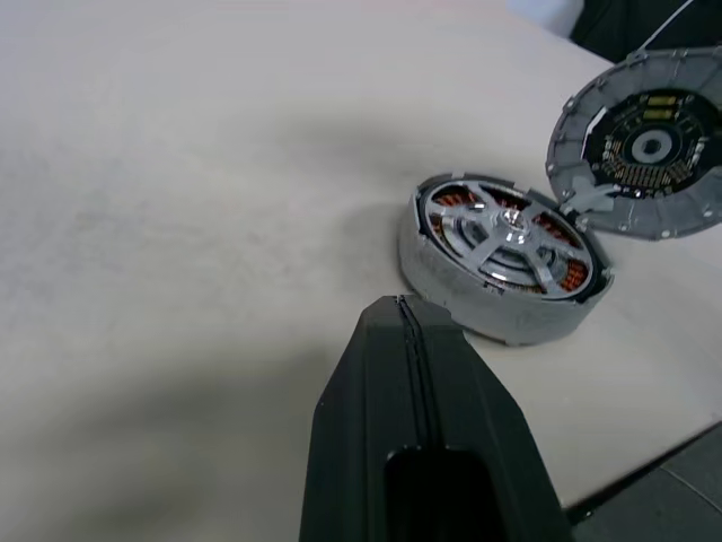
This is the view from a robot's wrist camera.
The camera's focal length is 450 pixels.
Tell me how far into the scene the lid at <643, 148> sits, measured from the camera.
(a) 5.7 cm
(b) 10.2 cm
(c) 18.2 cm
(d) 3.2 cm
(c) 18.2 cm
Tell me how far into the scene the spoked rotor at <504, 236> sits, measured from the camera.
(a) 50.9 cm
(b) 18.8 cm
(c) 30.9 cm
(b) 18.8 cm
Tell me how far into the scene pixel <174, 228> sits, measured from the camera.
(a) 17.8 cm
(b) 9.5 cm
(a) 17.8 cm
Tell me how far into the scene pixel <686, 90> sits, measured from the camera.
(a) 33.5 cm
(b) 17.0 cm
(b) 17.0 cm
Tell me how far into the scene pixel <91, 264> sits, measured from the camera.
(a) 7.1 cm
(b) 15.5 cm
(b) 15.5 cm
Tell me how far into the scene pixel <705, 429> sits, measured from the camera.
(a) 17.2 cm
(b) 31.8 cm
(a) 17.2 cm
